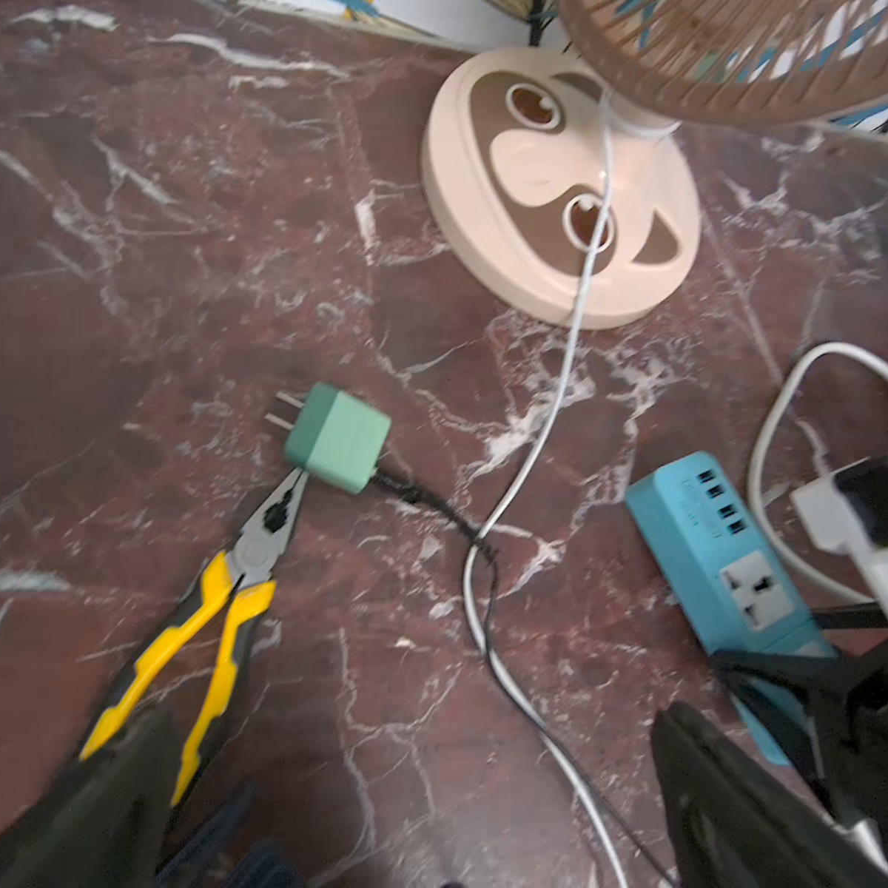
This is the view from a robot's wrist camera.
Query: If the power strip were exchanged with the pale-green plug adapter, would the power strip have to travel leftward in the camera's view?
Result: yes
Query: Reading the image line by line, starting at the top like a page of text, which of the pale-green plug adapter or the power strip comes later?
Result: the power strip
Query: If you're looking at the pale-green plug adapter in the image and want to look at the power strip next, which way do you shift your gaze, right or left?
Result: right
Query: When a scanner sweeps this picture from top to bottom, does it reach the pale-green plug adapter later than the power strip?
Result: no
